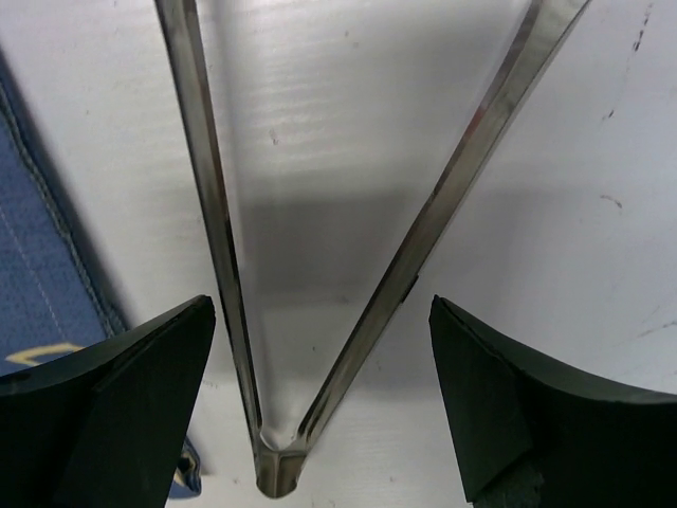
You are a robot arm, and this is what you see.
distance camera to the surface at (212, 391)	18.9 centimetres
closer one (the surface at (175, 483), the surface at (237, 134))	The surface at (237, 134)
the surface at (461, 344) depth from viewpoint	11.2 centimetres
